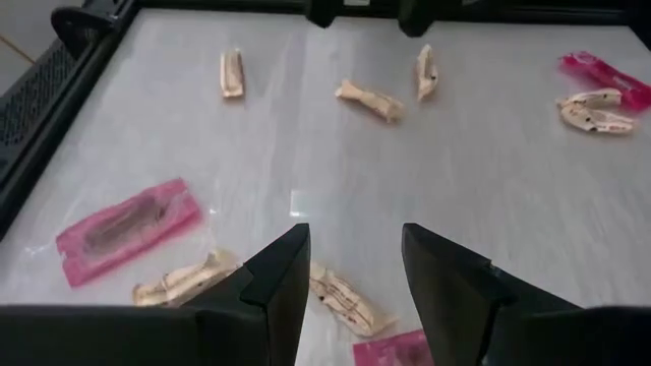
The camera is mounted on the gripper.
Which way, left or right, should the view swing so the shot moves off the pink-red packet at 401,350 and onto the pink packet at 132,225?
A) left B) right
Answer:
A)
In the camera image, which way should you not move to go from the pink-red packet at 401,350 toward the pink packet at 132,225, left or right?
A) right B) left
Answer:
A)
